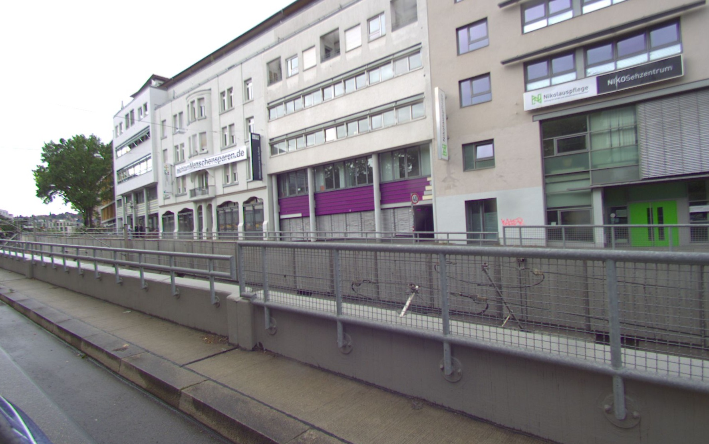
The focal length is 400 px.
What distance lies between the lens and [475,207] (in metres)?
27.4

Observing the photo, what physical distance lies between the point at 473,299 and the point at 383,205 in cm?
1719

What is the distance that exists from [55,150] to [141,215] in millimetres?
35584

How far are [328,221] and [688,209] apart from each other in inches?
839

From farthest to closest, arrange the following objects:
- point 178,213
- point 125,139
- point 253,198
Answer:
point 125,139
point 178,213
point 253,198

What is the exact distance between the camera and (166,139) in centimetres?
4570

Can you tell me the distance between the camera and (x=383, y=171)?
2840 cm

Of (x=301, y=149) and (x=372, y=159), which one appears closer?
(x=372, y=159)

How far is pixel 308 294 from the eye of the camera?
1559 cm

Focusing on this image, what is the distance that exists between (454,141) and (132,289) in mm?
20656

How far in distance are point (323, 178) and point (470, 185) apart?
12.7 metres

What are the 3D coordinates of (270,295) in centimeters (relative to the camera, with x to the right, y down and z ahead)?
(-354, 300, 1661)

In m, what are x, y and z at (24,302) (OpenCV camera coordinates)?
(-6.20, 1.47, 7.23)

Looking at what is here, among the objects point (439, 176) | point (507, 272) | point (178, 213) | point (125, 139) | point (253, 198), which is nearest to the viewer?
point (507, 272)

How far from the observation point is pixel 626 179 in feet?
63.3

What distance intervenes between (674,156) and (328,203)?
20.6 m

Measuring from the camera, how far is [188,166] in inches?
1628

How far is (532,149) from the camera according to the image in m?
21.2

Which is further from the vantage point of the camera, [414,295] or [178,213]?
[178,213]

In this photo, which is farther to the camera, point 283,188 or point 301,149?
point 283,188

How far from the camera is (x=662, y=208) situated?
1947 cm

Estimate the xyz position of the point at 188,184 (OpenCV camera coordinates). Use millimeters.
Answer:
(-18009, -3923, 42628)

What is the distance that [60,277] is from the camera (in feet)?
28.8
